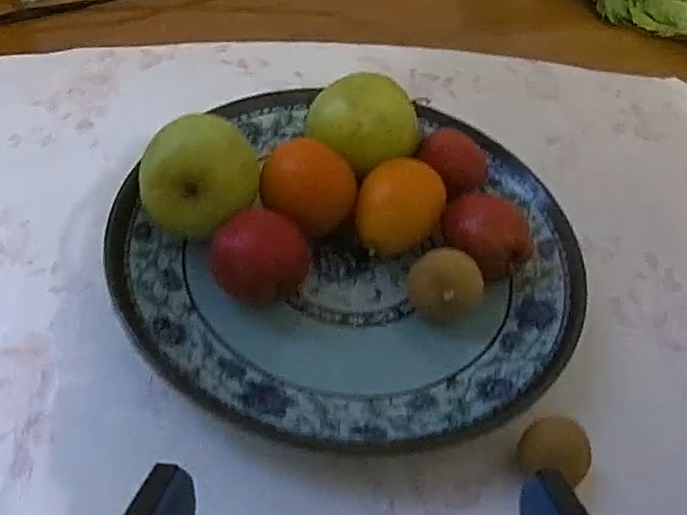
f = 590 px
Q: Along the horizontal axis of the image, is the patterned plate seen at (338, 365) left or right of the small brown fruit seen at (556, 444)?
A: left
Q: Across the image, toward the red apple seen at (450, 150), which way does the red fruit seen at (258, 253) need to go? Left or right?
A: right
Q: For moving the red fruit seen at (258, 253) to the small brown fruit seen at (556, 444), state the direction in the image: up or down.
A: down
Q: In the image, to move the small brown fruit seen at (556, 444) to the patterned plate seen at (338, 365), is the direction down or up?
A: up
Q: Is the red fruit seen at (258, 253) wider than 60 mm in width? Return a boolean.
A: False
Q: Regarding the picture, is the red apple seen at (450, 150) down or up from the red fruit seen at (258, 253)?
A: up
